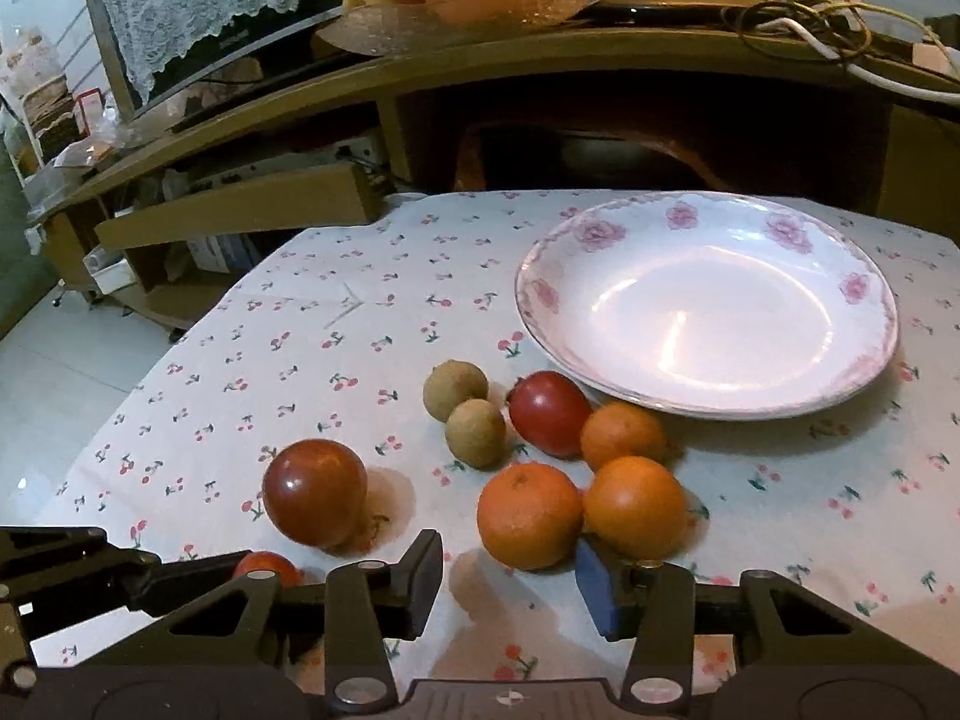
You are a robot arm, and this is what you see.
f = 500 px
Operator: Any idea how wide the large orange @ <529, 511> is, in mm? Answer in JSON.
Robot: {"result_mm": 34}
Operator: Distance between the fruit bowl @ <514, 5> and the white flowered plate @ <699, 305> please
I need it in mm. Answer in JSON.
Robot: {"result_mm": 248}
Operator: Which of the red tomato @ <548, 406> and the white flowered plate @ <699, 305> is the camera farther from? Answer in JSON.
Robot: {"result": "white flowered plate"}
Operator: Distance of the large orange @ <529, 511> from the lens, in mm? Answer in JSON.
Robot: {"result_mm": 153}
